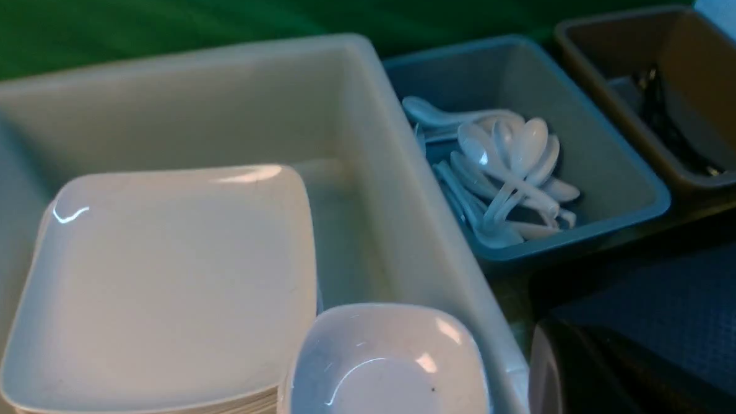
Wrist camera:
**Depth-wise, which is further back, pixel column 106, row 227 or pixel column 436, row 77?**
pixel column 436, row 77

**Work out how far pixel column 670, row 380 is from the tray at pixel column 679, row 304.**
around 56.2 cm

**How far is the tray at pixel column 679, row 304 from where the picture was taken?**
around 57.6 cm

